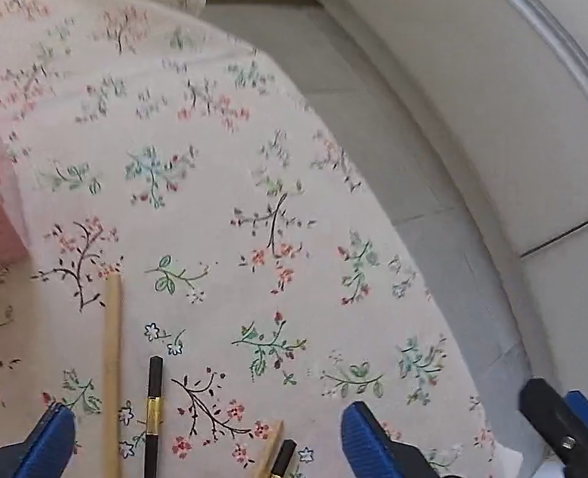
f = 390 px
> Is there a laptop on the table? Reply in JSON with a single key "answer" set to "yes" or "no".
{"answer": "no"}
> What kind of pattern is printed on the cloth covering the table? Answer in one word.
Floral
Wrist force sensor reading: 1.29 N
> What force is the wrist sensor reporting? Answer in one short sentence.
The wrist sensor is reporting a force of 1.29 N.
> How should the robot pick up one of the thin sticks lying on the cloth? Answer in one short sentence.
Close the gripper gently around the middle of the stick so it doesn't roll or snap.
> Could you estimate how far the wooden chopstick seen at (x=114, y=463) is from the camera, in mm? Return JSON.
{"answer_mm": 157}
